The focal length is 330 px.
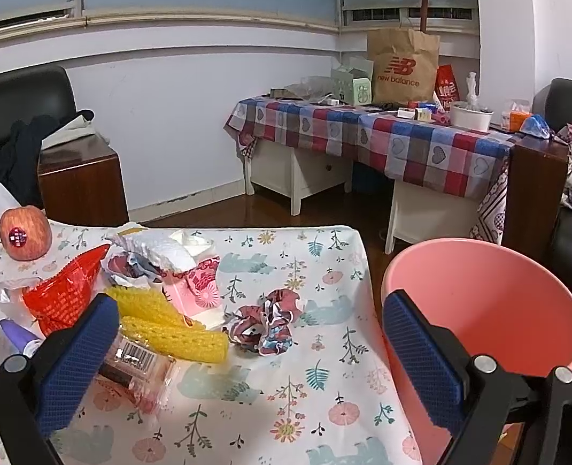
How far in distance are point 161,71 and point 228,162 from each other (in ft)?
2.022

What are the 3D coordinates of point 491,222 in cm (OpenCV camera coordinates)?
(60.3, -1.4, 82.9)

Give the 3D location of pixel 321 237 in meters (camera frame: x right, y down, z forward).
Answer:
(0.044, 0.007, 0.418)

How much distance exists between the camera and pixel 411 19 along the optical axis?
1505 millimetres

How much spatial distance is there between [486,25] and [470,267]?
4.548 ft

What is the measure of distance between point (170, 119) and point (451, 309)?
4.641 feet

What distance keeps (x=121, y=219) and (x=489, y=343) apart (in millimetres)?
709

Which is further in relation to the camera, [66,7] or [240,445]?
[66,7]

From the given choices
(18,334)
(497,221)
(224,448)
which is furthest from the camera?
(497,221)

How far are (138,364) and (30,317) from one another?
17.2 centimetres

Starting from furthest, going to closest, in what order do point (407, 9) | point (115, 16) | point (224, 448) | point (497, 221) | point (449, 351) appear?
point (407, 9), point (115, 16), point (497, 221), point (224, 448), point (449, 351)

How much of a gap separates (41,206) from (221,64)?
115.0cm

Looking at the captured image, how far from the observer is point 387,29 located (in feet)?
4.051

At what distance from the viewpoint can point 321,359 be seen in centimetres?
26.4

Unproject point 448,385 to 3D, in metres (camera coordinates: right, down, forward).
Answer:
(0.041, 0.039, 0.069)

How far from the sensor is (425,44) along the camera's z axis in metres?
1.177

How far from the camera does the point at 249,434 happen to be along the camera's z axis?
0.199 meters

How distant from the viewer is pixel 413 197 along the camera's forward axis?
112.7cm

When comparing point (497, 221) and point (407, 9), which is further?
point (407, 9)

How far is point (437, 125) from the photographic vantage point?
1002 mm

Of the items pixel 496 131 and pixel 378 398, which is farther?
pixel 496 131

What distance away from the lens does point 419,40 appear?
117.3 centimetres

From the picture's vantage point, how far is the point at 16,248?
330mm
